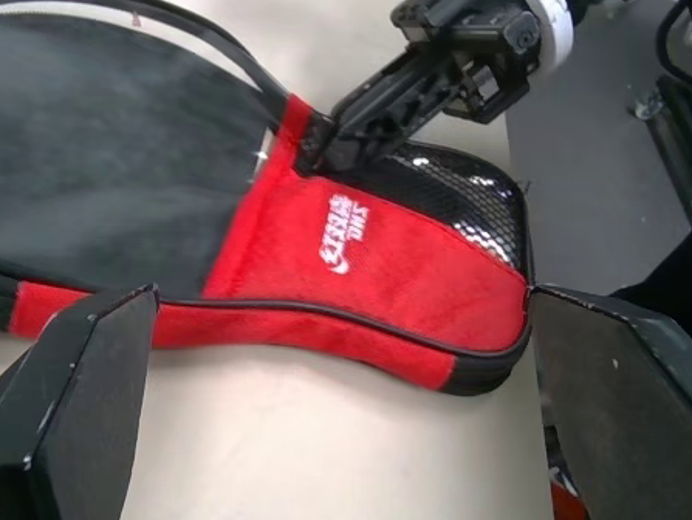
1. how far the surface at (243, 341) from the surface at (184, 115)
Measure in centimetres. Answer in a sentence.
The surface at (243, 341) and the surface at (184, 115) are 10.7 cm apart.
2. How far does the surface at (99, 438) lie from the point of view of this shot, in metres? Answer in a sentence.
From where the picture was taken, the surface at (99, 438) is about 0.072 m away.
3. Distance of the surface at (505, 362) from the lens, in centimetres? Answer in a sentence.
Along the camera's viewing axis, the surface at (505, 362) is 22.4 cm out.
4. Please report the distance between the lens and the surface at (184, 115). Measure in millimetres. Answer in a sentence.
The estimated depth of the surface at (184, 115) from the camera is 251 mm.
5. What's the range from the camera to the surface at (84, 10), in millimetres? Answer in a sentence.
The z-distance from the camera to the surface at (84, 10) is 272 mm.
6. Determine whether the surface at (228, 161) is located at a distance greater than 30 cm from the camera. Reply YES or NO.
NO.
